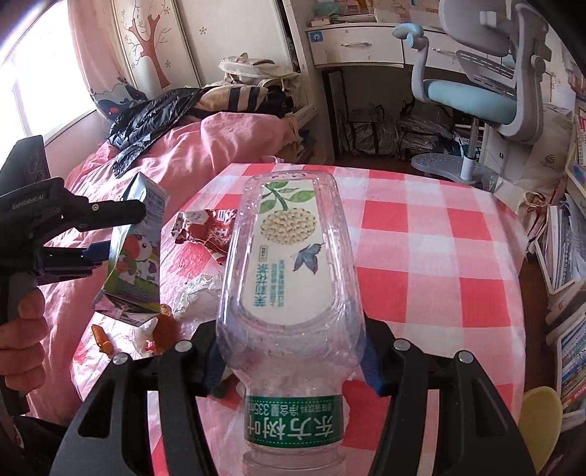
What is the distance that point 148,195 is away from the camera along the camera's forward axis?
149mm

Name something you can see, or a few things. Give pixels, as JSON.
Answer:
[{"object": "clear bottle", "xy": [289, 279]}]

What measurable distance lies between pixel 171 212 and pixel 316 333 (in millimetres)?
376

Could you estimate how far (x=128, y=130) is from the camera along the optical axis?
0.848 meters

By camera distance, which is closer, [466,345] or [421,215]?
[466,345]

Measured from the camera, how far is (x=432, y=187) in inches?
10.97

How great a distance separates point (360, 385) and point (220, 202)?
32.3 cm

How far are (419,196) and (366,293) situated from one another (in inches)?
6.61

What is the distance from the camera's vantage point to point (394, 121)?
113.1 cm

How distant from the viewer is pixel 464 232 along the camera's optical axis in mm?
212

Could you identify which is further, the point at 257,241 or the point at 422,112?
the point at 422,112

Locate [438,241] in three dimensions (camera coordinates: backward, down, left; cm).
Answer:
(-21.4, 0.2, -16.1)

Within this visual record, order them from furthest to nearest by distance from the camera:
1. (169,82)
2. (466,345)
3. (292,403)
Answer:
(169,82) → (466,345) → (292,403)

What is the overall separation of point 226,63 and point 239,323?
106.2 cm

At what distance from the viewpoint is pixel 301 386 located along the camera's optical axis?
6.7 centimetres

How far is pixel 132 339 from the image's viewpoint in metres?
0.167

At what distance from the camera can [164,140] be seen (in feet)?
1.724

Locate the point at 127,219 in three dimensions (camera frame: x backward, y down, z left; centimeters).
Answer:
(-12.3, -1.4, 11.2)
